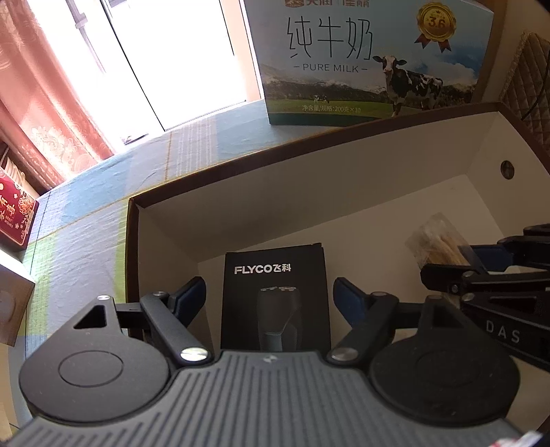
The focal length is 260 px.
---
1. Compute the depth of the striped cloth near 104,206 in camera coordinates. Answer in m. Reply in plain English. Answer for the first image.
The range from the camera to the striped cloth near 104,206 is 0.320 meters.
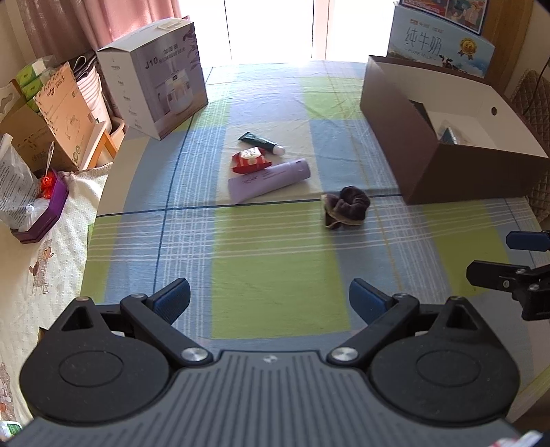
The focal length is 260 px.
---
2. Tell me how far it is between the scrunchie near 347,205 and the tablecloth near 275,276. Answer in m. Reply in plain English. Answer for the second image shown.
A string stretched from the scrunchie near 347,205 to the tablecloth near 275,276 would measure 0.116 meters.
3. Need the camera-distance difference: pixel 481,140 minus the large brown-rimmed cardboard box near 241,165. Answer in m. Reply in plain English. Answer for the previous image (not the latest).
Pixel 481,140 sits deeper in the scene than the large brown-rimmed cardboard box near 241,165, by 0.035 meters.
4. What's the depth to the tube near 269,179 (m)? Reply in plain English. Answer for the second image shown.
In camera coordinates, the tube near 269,179 has a depth of 0.336 meters.
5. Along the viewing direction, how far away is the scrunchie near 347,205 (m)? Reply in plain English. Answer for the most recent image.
The camera is separated from the scrunchie near 347,205 by 0.289 meters.
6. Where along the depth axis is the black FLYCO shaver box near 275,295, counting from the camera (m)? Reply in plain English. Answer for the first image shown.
As far as I can tell, the black FLYCO shaver box near 275,295 is 0.179 meters from the camera.
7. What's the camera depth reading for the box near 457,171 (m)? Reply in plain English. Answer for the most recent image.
As far as I can tell, the box near 457,171 is 0.266 meters from the camera.
